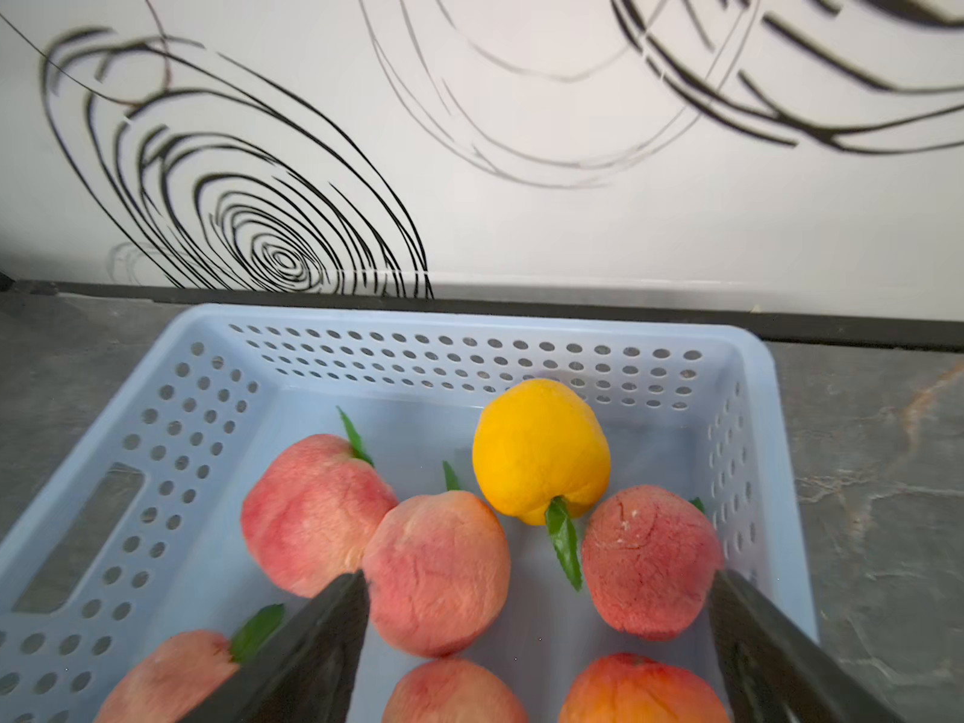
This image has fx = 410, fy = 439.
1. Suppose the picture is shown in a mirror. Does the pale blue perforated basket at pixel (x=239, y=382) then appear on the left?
no
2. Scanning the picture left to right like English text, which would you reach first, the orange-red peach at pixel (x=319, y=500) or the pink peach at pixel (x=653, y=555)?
the orange-red peach
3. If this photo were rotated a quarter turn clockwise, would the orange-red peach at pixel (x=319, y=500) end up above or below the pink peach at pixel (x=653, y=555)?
above
